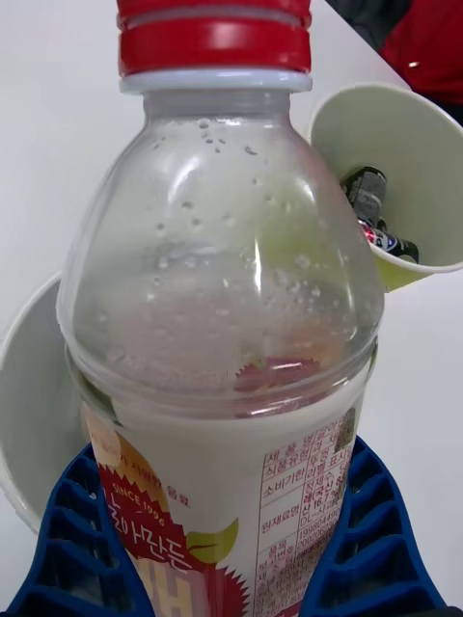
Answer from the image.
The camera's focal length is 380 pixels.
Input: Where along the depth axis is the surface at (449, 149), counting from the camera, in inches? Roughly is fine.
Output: That's 16 in.
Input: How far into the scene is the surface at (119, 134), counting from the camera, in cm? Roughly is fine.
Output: Somewhere near 56 cm.
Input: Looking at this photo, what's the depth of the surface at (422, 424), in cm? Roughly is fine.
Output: About 53 cm from the camera.
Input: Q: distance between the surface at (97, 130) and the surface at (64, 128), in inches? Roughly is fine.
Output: Approximately 2 in.
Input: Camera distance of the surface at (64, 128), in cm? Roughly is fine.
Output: It's roughly 54 cm from the lens.
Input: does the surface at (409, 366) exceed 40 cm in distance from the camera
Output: yes
